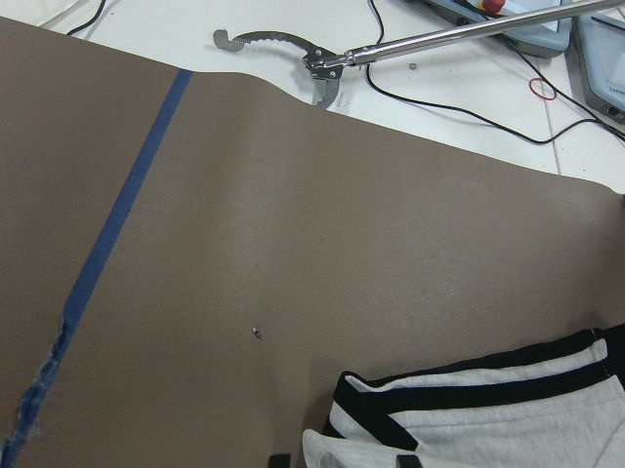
lens-to-spot at x=1, y=241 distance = 24.0 cm
direct distance the spot at x=222, y=177–the spot at x=548, y=401 = 24.0 cm
the spot at x=118, y=436 depth estimate = 20.7 cm
the spot at x=548, y=401 camera depth = 26.6 cm
depth at the spot at x=577, y=165 = 55.6 cm
